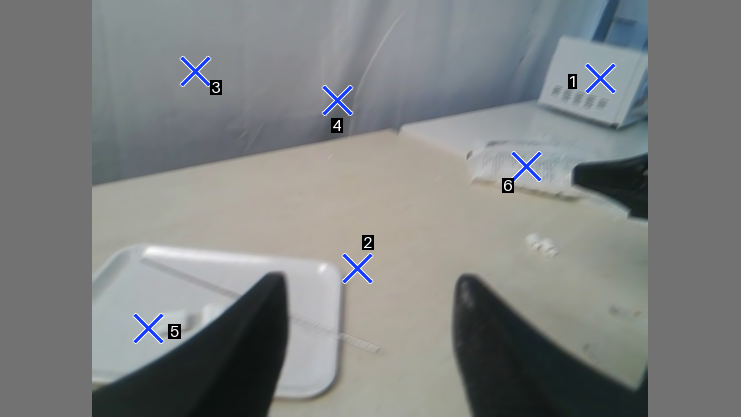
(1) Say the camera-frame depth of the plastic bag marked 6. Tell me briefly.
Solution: The camera is 33.5 inches from the plastic bag marked 6.
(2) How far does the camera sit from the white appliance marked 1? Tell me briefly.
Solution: About 56.3 inches.
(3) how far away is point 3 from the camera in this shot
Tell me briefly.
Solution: Roughly 31.4 inches.
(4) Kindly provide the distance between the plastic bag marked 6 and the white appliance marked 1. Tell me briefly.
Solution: My estimate is 31.6 inches.
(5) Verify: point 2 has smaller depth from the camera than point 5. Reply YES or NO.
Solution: NO.
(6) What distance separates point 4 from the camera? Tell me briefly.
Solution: That's 43.2 inches.
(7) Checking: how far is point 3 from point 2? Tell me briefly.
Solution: Just about 20.0 inches.
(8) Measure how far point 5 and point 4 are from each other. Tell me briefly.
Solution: 31.0 inches or so.
